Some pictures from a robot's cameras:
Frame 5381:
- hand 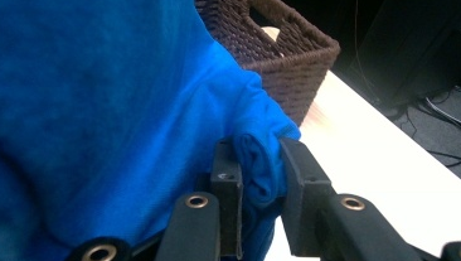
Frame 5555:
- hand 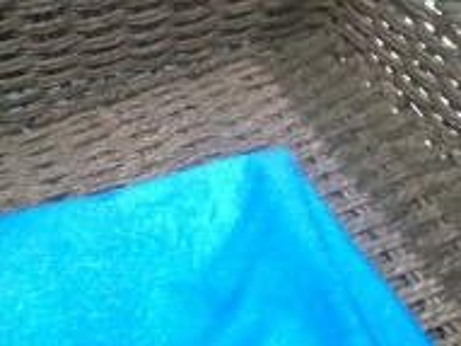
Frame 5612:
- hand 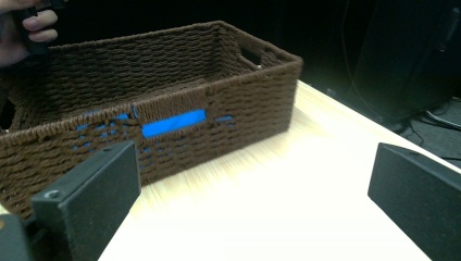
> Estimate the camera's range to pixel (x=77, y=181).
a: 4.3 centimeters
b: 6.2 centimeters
b
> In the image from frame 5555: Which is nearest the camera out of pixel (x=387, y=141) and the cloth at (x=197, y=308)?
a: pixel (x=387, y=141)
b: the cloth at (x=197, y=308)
b
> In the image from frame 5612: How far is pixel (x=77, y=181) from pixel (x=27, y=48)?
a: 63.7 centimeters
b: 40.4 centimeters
b
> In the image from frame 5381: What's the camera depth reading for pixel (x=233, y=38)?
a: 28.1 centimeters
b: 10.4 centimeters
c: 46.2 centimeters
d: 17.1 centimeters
c
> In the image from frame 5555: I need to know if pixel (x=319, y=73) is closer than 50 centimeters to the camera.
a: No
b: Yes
b
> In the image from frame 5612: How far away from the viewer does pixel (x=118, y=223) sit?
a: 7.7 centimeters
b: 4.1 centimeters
a
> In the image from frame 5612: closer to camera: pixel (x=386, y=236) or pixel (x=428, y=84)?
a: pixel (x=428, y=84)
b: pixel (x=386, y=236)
b
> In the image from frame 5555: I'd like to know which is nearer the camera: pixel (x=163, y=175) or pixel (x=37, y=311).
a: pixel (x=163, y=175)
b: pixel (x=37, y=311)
b
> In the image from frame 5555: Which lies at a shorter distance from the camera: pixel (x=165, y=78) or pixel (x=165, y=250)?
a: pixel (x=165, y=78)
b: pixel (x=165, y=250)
b
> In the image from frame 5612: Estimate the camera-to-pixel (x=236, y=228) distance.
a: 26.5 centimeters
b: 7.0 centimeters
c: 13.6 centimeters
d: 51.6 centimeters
a
